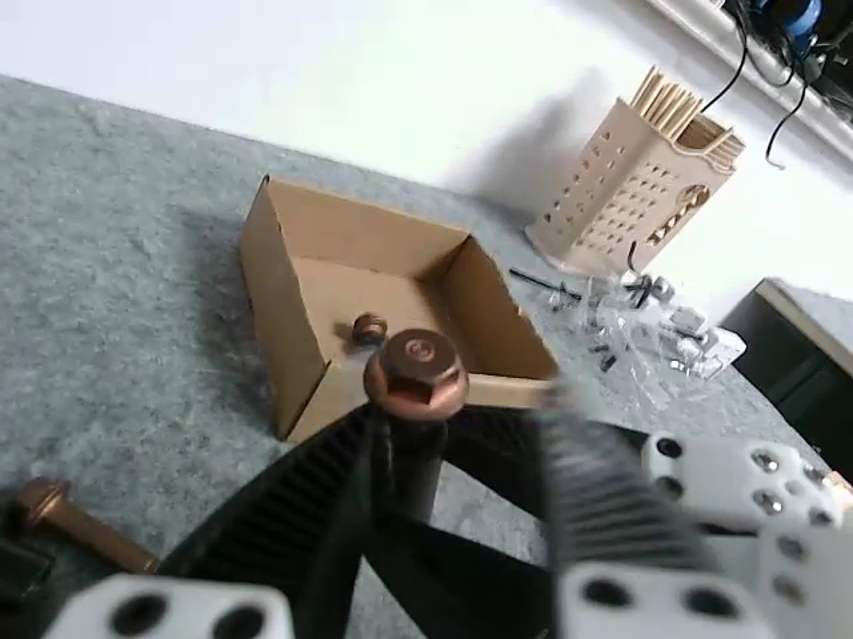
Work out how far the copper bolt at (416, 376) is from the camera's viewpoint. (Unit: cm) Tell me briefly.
I'd say 11.4 cm.
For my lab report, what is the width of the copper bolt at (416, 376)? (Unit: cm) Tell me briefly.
I'd estimate 2.1 cm.
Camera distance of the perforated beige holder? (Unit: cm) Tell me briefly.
Approximately 56.8 cm.
